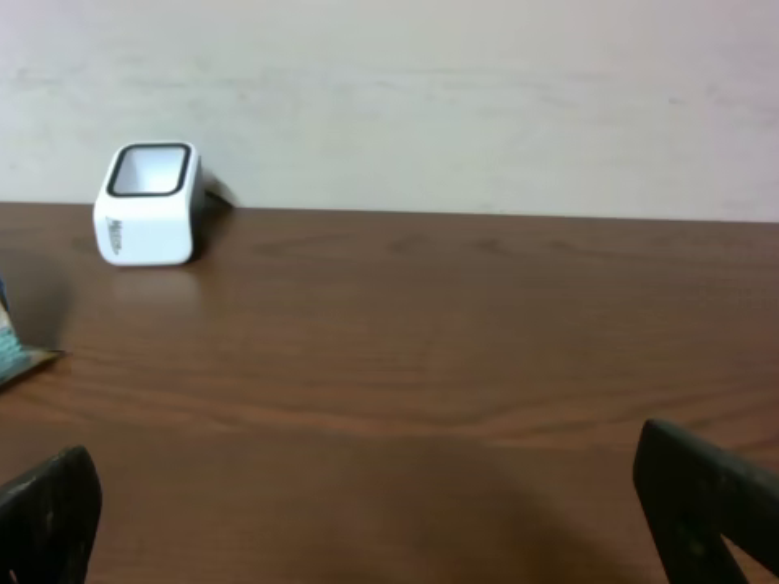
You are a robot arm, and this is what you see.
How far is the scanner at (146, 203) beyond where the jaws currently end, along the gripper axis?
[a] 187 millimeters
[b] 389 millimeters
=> [b] 389 millimeters
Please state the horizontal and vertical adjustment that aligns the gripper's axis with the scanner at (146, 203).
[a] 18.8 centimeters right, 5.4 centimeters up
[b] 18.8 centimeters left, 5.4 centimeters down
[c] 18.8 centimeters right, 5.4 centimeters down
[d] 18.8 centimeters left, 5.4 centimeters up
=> [b] 18.8 centimeters left, 5.4 centimeters down
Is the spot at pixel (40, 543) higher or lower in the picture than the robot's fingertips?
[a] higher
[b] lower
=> [b] lower
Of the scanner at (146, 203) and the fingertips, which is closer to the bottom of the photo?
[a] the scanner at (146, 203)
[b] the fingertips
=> [b] the fingertips
